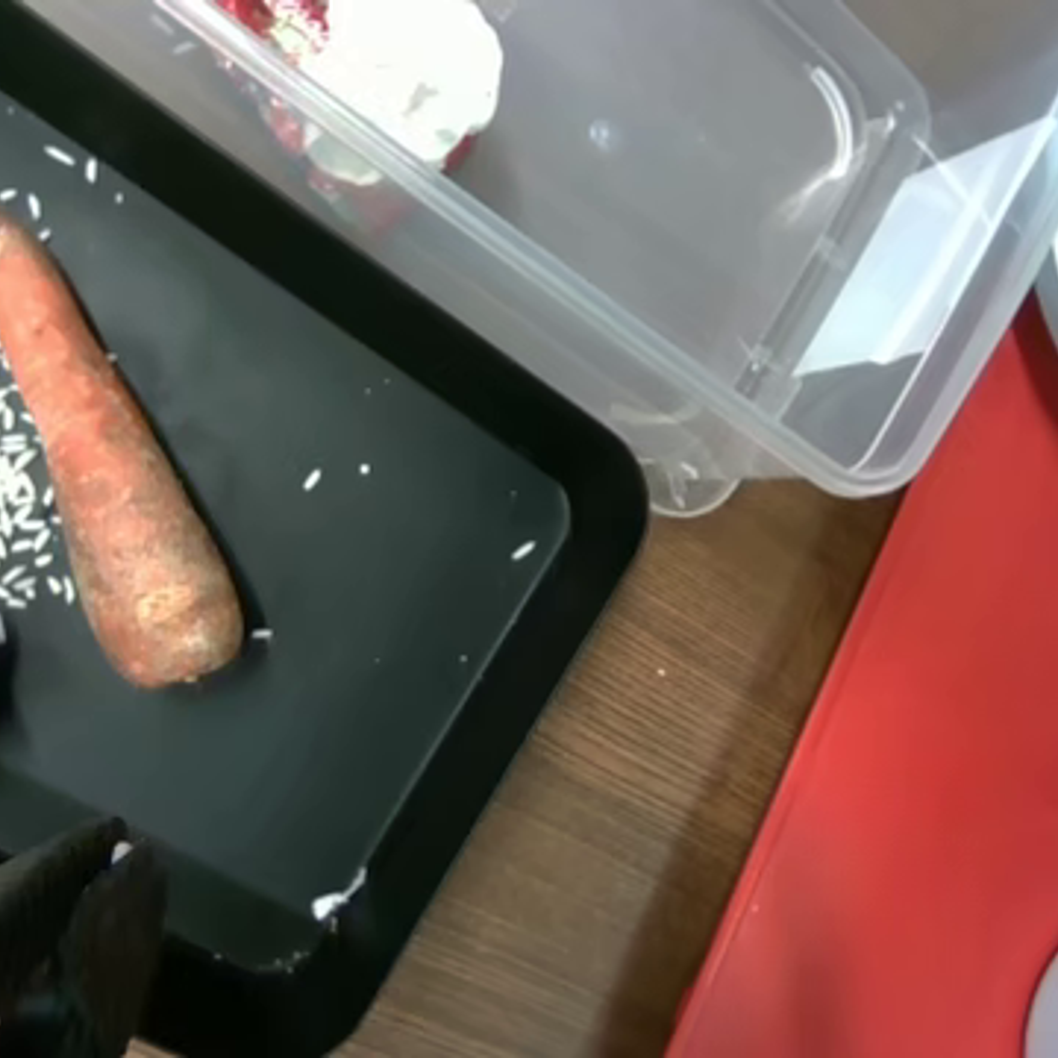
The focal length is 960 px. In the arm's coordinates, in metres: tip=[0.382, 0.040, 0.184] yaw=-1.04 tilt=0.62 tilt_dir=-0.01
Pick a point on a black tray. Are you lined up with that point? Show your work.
Black tray: pixel (409, 621)
Going straight down, the gripper lands at: (378, 685)
Error right in the image ≈ 0.009 m
Error up in the image ≈ 0.018 m
Image right, in the arm's axes = (cos(yaw), sin(yaw)) = (cos(-1.04), sin(-1.04)) = (0.506, -0.862)
Image up, in the arm's axes = (-sin(yaw), cos(yaw)) = (0.862, 0.506)
Move = error right · image right + error up · image up = 0.009 · (0.506, -0.862) + 0.018 · (0.862, 0.506) = (0.020, 0.001) m
New position = tip + move = (0.382, 0.040) + (0.020, 0.001) = (0.402, 0.041) m
Distance to move = √(0.020² + 0.001²) = 0.02002 m
Lined up (within 0.02 m)? 0.02002 ≥ 0.02, so no
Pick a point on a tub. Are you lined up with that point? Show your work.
Tub: pixel (847, 268)
Going straight down, the gripper lands at: (378, 685)
Error right in the image ≈ 0.148 m
Error up in the image ≈ 0.135 m
Image right, in the arm's axes = (cos(yaw), sin(yaw)) = (cos(-1.04), sin(-1.04)) = (0.506, -0.862)
Image up, in the arm's axes = (-sin(yaw), cos(yaw)) = (0.862, 0.506)
Move = error right · image right + error up · image up = 0.148 · (0.506, -0.862) + 0.135 · (0.862, 0.506) = (0.191, -0.059) m
New position = tip + move = (0.382, 0.040) + (0.191, -0.059) = (0.573, -0.019) m
Distance to move = √(0.191² + (-0.059)²) = 0.200 m
Lined up (within 0.02 m)? 0.200 ≥ 0.02, so no
